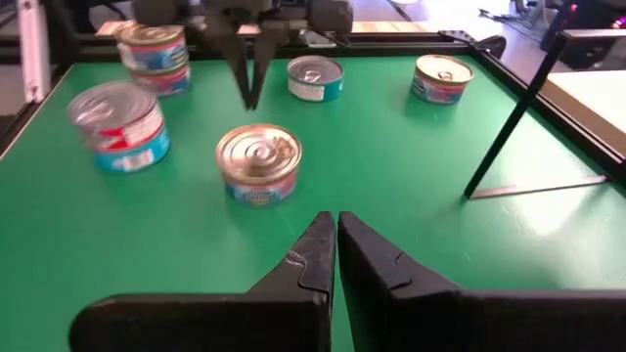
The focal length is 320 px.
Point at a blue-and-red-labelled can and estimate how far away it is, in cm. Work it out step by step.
Location: (444, 74)
Opposite edges: (415, 75), (466, 84)
Span in the image = sqrt((466 - 415)^2 + (84 - 75)^2) = 52 px
Physical span ≈ 7.4 cm
Distance from the camera = focal length * physical span / span in the image = 320 * 7.4 / 52 = 45.5 cm
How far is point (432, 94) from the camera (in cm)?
47.8
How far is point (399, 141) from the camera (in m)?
0.417
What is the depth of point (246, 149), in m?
0.316
